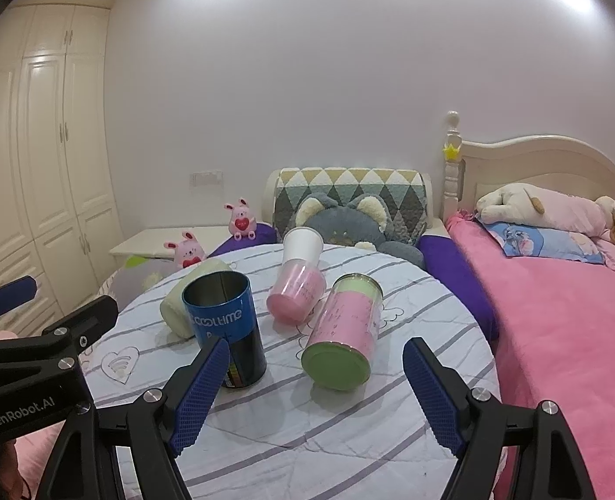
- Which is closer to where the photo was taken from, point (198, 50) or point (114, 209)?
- Comparing how far point (198, 50) and point (114, 209) are from the camera, the nearer is point (198, 50).
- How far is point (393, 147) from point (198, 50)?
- distance from point (393, 147) to point (198, 50) is roughly 119.2 centimetres
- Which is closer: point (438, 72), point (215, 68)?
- Between point (438, 72) and point (215, 68), the one closer to the camera is point (438, 72).
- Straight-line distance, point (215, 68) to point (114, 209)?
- The estimated distance from point (114, 209) to point (215, 68) is 131.3 centimetres.
